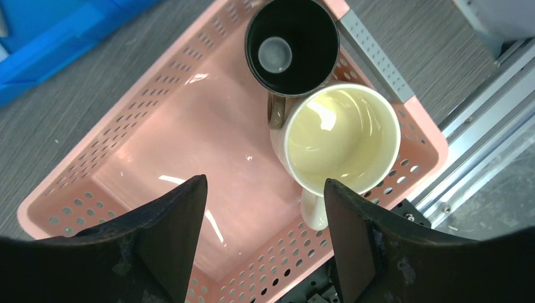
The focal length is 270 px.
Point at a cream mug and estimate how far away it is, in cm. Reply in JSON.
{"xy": [337, 139], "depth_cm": 29.2}
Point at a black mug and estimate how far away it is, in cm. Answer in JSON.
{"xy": [292, 38], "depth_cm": 24.0}
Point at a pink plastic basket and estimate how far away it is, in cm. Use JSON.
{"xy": [183, 129], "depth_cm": 28.2}
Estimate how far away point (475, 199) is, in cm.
32.1
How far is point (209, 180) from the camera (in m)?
0.298
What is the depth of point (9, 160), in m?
0.284
